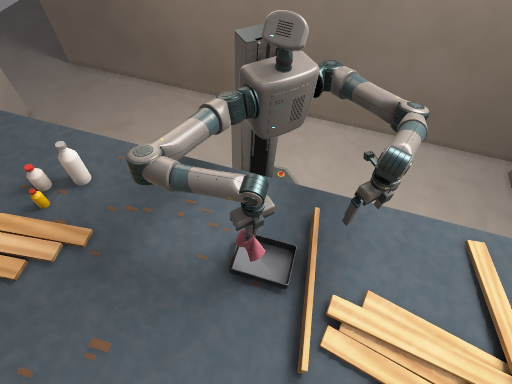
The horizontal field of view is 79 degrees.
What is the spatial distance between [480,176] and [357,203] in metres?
2.23

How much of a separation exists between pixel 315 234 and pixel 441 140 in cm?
210.1

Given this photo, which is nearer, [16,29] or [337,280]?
[337,280]

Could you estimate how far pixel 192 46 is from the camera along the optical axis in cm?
259.0

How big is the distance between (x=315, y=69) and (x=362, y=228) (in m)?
0.67

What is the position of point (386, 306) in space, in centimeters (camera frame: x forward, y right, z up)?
(107.6, 45.4, -39.8)

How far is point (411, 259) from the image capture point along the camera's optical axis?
3.955 ft

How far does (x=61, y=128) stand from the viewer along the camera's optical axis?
1.52 m

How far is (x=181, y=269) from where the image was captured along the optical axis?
3.730 feet

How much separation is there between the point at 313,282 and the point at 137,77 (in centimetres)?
278.1

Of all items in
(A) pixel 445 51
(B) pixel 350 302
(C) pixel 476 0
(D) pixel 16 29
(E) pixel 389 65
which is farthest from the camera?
(D) pixel 16 29

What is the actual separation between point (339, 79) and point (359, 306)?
0.86 meters

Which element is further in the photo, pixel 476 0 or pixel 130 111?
pixel 130 111

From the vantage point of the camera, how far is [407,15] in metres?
1.99

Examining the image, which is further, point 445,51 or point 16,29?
point 16,29

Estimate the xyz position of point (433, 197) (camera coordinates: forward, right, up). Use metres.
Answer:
(2.366, 1.358, -0.042)

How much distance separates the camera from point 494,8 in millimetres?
1839

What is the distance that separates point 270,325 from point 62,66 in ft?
10.88

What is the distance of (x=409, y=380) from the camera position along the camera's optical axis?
94.9 centimetres

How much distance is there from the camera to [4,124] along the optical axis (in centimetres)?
151.6

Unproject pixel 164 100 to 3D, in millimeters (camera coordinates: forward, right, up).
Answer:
(2865, -847, 847)

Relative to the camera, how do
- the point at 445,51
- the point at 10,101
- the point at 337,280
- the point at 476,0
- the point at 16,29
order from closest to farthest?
the point at 337,280 < the point at 476,0 < the point at 445,51 < the point at 10,101 < the point at 16,29

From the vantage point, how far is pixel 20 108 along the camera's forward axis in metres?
2.56
